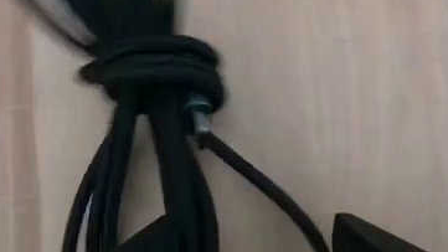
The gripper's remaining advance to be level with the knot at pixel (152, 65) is 1.3cm.
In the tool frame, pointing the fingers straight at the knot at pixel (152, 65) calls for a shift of 2.7cm to the left and 4.2cm up.
